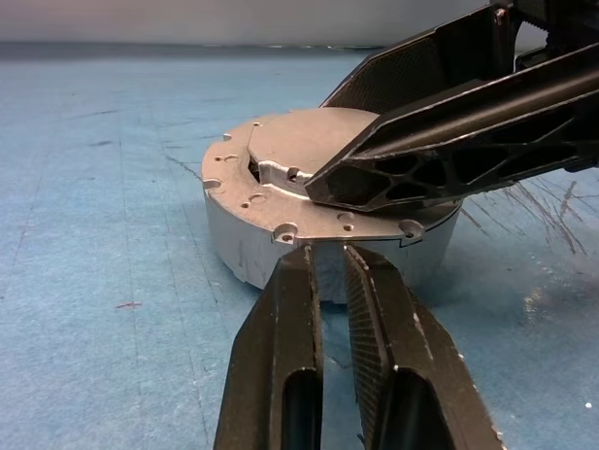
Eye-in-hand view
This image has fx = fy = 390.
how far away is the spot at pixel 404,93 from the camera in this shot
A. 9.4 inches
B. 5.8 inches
B.
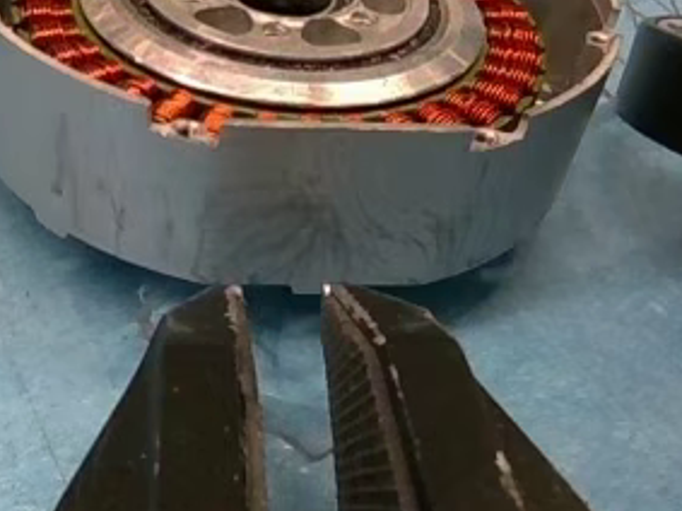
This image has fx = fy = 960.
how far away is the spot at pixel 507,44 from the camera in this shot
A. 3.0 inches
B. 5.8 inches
B.
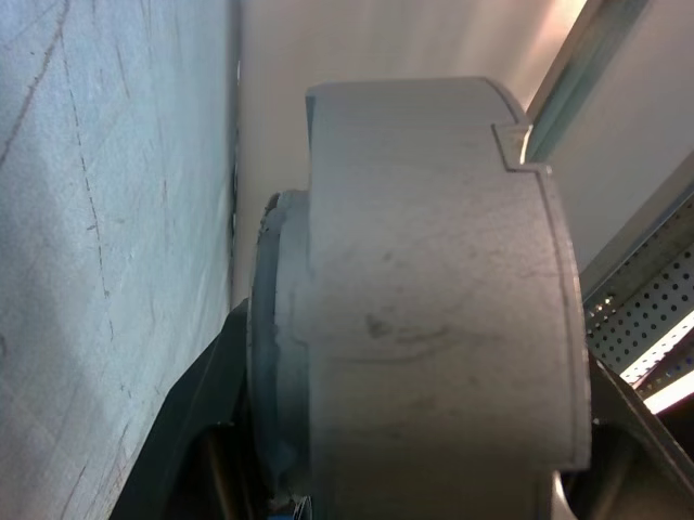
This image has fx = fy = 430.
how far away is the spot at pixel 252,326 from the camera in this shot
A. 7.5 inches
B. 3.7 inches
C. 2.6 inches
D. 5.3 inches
C.
